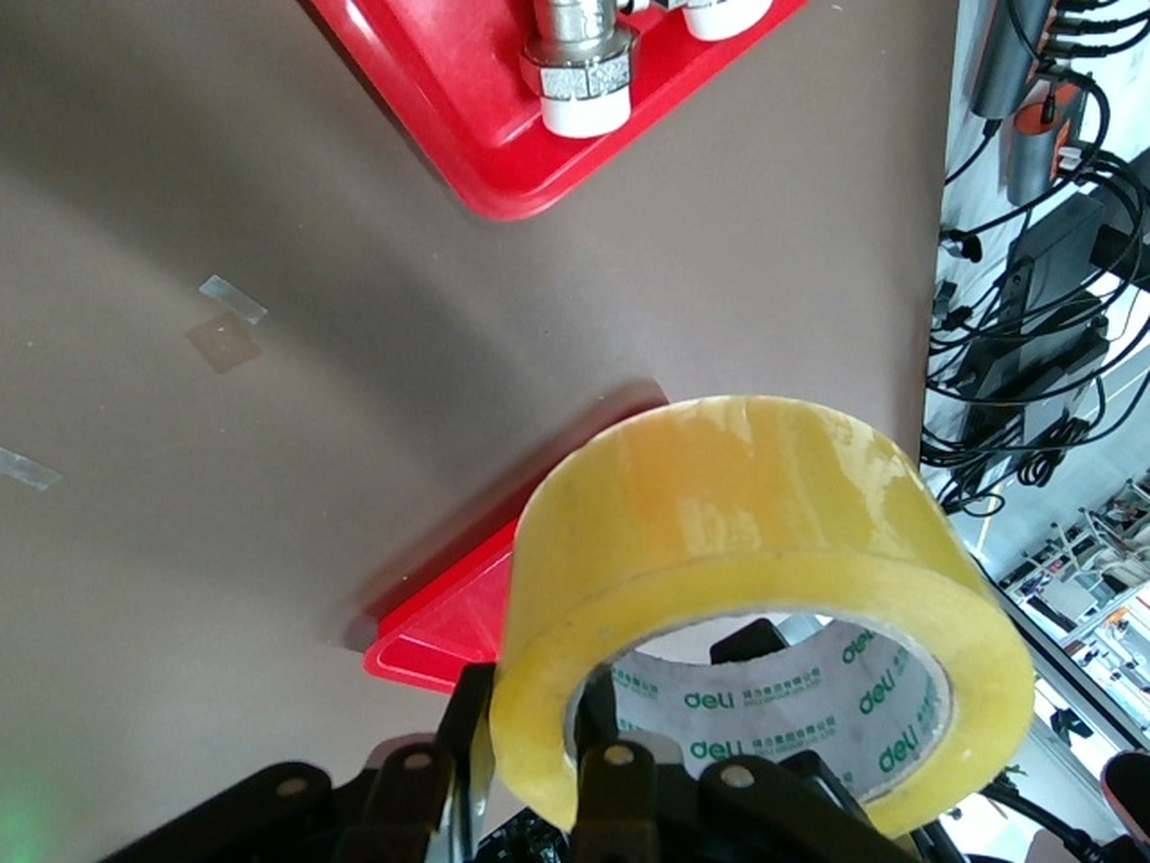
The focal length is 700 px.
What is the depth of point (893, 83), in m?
0.434
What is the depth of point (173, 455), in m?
0.369
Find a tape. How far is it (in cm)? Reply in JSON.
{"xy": [712, 507], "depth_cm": 12.3}
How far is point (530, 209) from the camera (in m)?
0.348
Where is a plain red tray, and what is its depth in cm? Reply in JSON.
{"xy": [441, 58], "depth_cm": 29.4}
